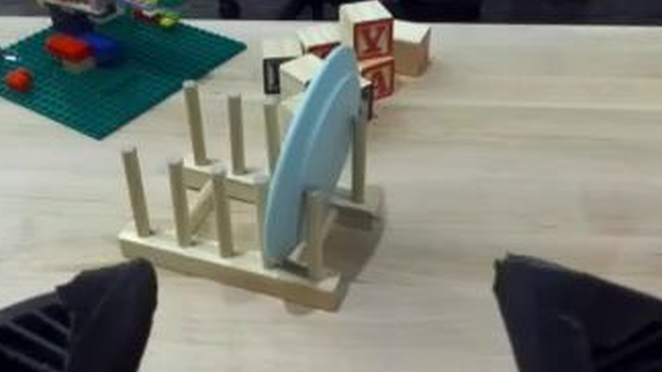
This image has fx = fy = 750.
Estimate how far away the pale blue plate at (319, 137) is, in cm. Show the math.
Actual size ≈ 10.5 cm
Edge pixels: (274, 257), (352, 53)
Size in the image = √((352 - 274)² + (257 - 53)²) = 218 px
Distance from the camera = focal length × actual size / size in the image = 750 × 10.5 / 218 = 36.1 cm
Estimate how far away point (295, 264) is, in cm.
39.0
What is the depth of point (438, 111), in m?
0.532
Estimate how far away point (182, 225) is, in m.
0.393
